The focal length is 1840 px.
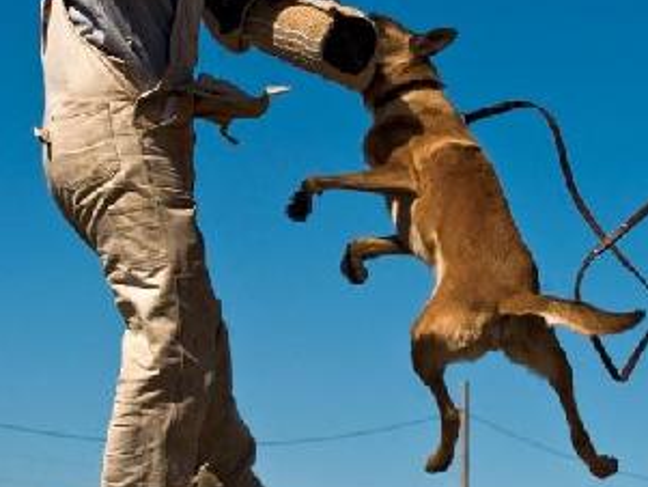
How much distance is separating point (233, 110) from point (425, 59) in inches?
51.9

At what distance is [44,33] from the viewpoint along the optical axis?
6147 millimetres

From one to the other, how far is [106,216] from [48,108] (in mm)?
461

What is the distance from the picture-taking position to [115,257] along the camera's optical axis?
5783 millimetres

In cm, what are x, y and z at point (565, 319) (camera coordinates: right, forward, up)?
(88, 680, -28)

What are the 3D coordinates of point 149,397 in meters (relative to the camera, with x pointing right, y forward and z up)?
(-0.54, 5.71, -0.48)

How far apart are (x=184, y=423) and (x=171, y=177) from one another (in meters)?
0.77

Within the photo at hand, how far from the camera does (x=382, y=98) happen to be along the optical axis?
7.07m

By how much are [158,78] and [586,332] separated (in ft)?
6.29

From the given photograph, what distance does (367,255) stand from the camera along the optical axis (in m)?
7.12

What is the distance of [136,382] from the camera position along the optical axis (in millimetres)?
5713

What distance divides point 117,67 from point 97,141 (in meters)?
0.25

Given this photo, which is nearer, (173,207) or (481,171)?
(173,207)

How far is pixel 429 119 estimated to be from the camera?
6.96 m

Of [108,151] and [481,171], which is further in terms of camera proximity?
[481,171]

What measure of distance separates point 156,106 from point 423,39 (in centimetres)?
170

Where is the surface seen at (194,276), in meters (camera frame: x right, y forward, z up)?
(-0.41, 5.80, -0.11)

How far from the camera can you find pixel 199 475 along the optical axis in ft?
21.1

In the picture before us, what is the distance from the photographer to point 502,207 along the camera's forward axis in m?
6.78

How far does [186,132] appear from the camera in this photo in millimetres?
5947
